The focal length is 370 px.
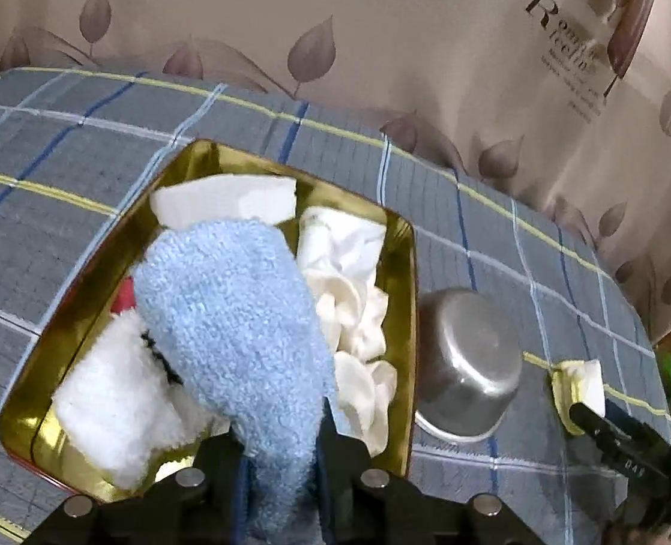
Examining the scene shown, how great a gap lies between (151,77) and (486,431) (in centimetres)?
50.8

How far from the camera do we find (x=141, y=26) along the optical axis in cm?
33.9

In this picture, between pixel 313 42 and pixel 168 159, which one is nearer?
pixel 168 159

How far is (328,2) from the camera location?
33.4 centimetres

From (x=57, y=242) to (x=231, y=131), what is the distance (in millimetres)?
209

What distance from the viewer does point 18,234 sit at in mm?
188

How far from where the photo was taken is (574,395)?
10.97 inches

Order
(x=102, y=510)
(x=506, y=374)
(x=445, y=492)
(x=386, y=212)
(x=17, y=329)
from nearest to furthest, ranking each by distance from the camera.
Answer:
(x=102, y=510) → (x=17, y=329) → (x=445, y=492) → (x=506, y=374) → (x=386, y=212)

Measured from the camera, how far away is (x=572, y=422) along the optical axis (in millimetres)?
273

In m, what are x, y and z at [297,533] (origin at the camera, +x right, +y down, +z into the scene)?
(-0.008, 0.072, 0.083)

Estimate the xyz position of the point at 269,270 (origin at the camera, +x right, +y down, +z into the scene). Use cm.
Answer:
(-1.8, 0.0, 10.0)

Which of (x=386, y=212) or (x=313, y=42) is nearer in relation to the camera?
(x=386, y=212)

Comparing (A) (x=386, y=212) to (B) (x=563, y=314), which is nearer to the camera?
(A) (x=386, y=212)

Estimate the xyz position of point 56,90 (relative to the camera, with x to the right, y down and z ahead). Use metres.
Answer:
(-0.311, -0.227, 0.301)

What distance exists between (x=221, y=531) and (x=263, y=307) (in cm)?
5.5

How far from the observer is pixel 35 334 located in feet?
0.52

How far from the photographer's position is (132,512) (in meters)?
0.06

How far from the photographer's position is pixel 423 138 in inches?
17.68

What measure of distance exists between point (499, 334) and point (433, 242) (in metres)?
0.14

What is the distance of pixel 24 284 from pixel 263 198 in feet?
0.54

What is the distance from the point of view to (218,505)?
63mm

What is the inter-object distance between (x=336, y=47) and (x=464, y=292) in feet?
1.02

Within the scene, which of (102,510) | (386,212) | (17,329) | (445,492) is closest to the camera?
(102,510)
